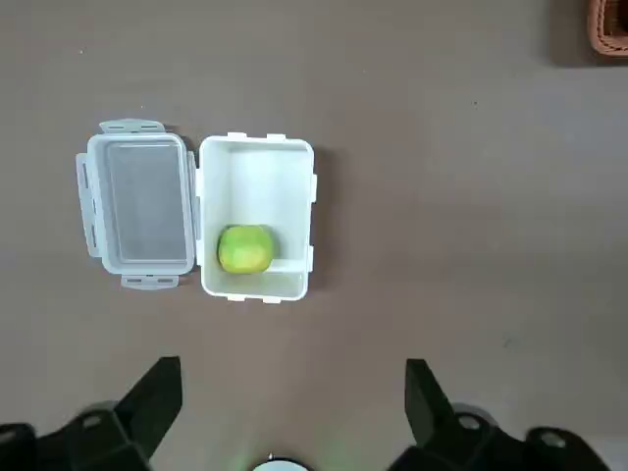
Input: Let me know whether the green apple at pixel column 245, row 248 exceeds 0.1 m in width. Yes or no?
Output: no
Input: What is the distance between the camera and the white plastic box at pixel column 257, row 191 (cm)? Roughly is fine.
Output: about 60 cm
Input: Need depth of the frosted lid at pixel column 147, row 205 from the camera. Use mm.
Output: about 616 mm
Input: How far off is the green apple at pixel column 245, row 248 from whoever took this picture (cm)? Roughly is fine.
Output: about 54 cm
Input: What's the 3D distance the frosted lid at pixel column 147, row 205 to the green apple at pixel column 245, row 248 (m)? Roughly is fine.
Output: about 0.20 m
